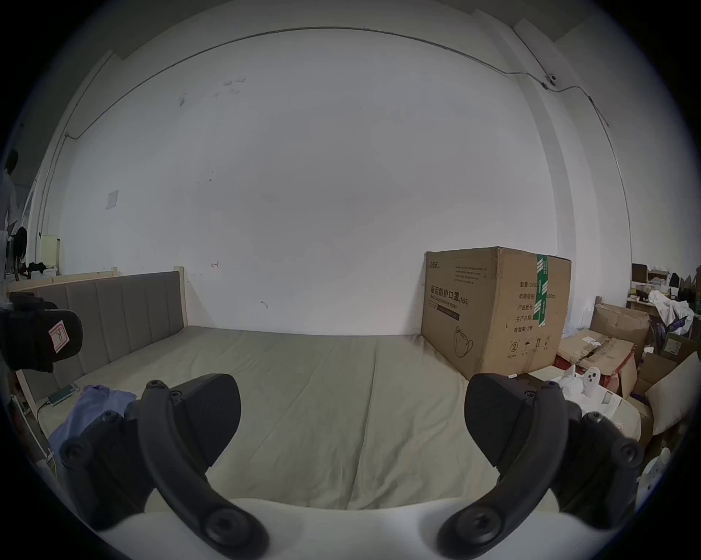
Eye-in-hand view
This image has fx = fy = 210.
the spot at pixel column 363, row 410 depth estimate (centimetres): 50.7
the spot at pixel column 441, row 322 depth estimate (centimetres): 93.2
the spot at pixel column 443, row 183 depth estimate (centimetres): 109.6
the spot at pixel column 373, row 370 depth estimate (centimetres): 74.2
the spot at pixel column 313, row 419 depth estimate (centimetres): 45.7
